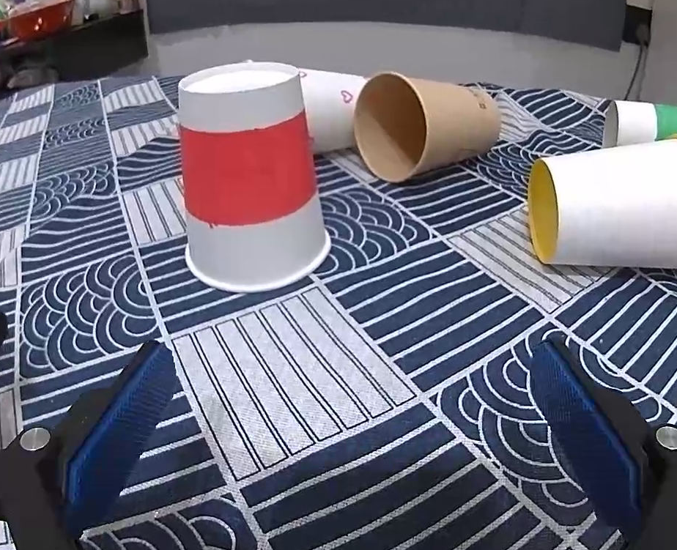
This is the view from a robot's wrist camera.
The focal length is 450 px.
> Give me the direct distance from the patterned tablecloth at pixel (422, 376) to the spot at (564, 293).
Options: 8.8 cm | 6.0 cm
8.8 cm
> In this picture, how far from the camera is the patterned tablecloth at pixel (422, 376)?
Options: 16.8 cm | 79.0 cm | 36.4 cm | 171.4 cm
16.8 cm
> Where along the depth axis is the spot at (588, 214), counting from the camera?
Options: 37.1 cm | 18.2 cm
18.2 cm
